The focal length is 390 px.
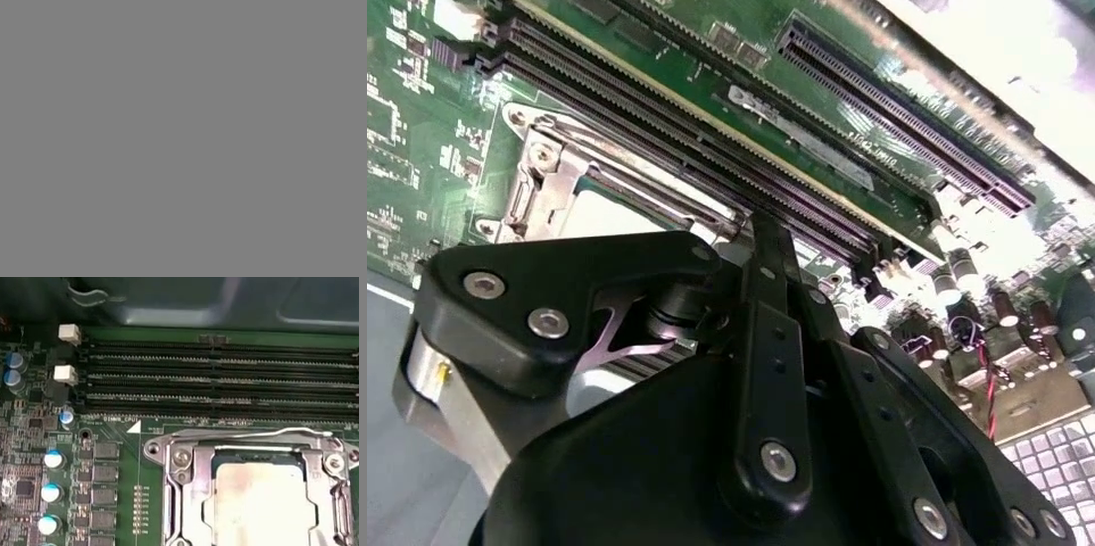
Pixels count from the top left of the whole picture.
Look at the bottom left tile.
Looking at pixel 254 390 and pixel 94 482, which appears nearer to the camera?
pixel 94 482

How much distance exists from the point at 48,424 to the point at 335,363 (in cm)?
14.3

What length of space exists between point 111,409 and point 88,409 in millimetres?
11

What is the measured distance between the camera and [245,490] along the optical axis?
0.174 m

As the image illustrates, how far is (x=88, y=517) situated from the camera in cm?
17.0

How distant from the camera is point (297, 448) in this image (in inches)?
7.27

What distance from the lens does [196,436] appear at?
7.20 inches

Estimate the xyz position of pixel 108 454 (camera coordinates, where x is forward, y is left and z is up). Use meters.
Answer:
(0.174, 0.032, -0.019)

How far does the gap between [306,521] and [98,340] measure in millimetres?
127

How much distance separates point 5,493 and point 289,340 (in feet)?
0.512

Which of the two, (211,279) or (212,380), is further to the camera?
(212,380)

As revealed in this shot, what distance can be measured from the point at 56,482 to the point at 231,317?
11.5 centimetres

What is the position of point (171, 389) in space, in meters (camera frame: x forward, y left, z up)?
(0.189, 0.004, 0.010)

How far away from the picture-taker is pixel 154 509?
17.4cm

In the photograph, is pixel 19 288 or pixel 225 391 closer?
pixel 19 288

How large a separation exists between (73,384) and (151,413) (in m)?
0.038

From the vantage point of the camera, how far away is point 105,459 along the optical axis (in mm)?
176

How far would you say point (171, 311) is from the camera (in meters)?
0.196

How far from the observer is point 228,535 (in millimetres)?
167

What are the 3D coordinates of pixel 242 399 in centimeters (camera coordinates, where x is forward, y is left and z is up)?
(19.4, -3.0, 0.5)

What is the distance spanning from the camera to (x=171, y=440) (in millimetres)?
181
